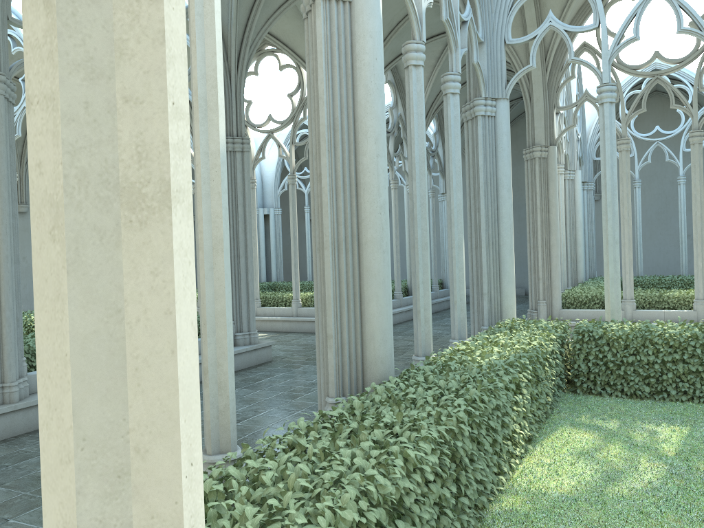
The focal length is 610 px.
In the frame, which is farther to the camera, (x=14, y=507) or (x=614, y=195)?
(x=614, y=195)

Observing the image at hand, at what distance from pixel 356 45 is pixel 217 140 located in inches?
71.8

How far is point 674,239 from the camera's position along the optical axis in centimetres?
2317

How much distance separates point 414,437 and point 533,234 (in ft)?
34.7

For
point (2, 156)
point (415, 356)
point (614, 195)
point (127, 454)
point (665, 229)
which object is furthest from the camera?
point (665, 229)

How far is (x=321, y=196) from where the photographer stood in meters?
4.66

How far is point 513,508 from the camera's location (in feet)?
13.9

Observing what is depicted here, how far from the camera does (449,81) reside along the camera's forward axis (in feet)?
24.4

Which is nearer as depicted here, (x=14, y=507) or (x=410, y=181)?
(x=14, y=507)

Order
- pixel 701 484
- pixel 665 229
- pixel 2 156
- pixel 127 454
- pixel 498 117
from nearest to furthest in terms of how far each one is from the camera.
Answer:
pixel 127 454, pixel 701 484, pixel 2 156, pixel 498 117, pixel 665 229

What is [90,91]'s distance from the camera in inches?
25.3

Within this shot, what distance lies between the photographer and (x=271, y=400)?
26.5ft

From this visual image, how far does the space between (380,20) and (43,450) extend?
461 centimetres

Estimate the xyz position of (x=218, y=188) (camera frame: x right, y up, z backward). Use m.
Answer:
(-0.73, 0.41, -3.36)

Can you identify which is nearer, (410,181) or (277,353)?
(410,181)

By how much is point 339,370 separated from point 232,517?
2.32 meters

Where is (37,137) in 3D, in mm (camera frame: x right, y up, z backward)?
(-332, 134, -644)

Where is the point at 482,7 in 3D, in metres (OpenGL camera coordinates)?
(1.84, 3.62, -8.59)

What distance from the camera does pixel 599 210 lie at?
2432 cm

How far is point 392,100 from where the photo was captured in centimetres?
1807

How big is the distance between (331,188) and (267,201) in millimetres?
22371

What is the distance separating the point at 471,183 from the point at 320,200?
4.77 metres

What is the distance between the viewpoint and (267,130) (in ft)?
53.1
